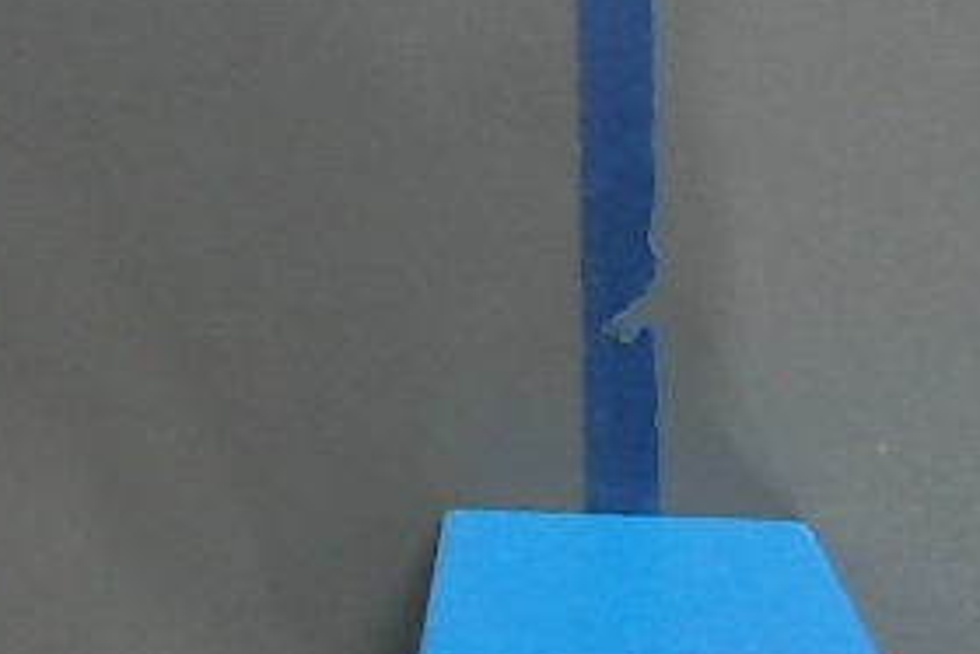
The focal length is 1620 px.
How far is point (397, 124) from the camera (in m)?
0.209
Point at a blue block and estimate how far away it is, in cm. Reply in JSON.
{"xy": [764, 596], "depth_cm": 18.7}
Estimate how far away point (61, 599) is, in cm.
21.3
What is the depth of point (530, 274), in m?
0.210
